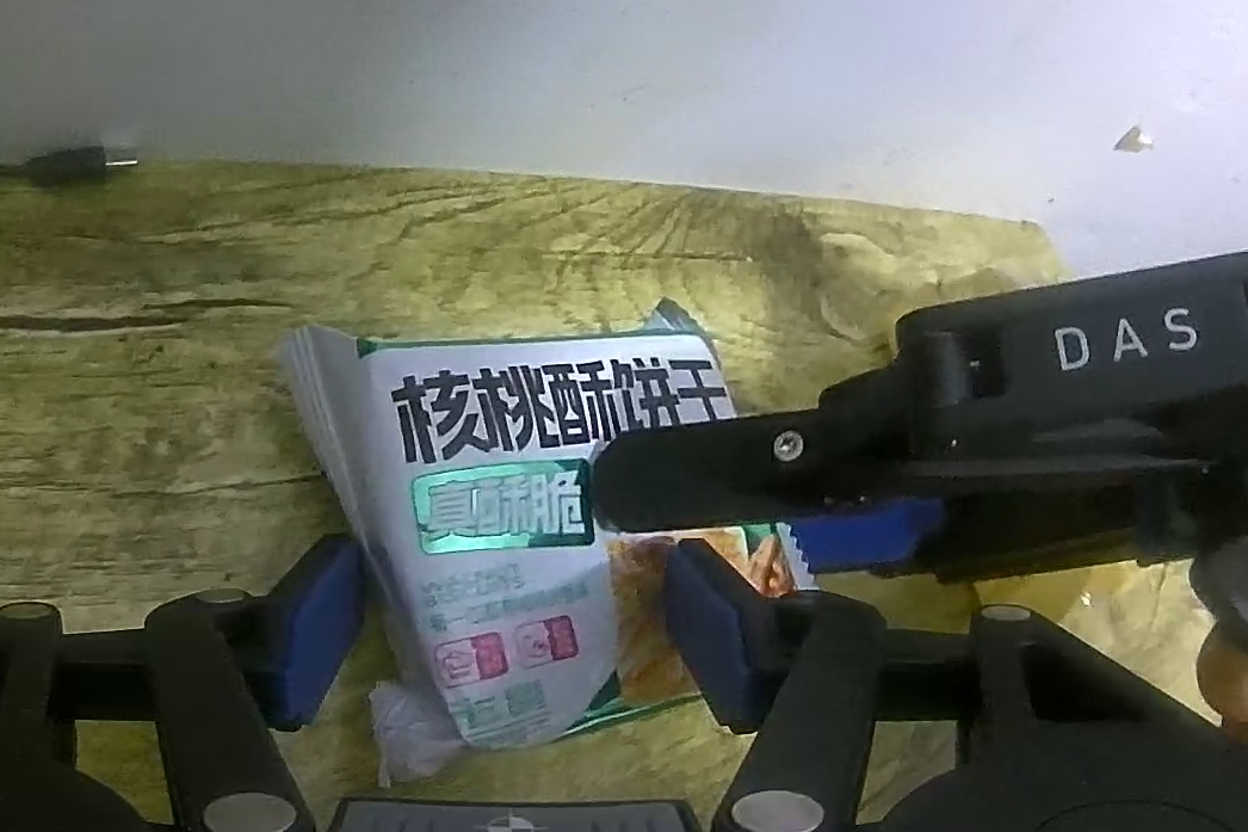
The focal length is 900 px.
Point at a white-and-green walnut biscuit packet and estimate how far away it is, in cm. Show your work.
Position in the image: (455, 454)
Opposite edges: (504, 341), (531, 742)
Size in pixels = √((531 − 504)² + (742 − 341)²) = 402 px
Actual size ≈ 7.4 cm
Distance from the camera = focal length × actual size / size in pixels = 900 × 7.4 / 402 = 16.6 cm
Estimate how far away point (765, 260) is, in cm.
26.9
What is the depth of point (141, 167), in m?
0.196
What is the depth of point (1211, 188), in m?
0.394
